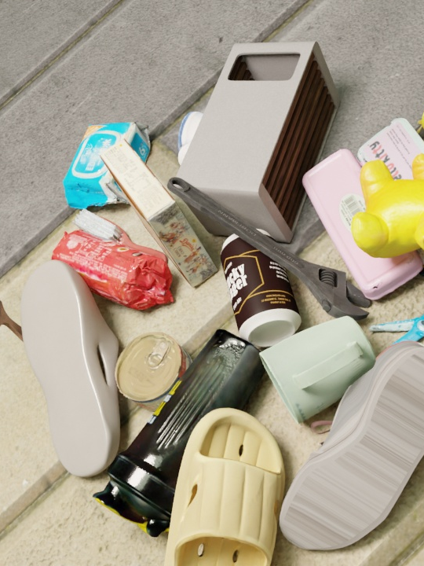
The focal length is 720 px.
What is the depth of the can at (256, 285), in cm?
83.4
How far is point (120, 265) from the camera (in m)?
0.885
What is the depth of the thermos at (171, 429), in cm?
77.2
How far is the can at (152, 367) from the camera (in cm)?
84.8
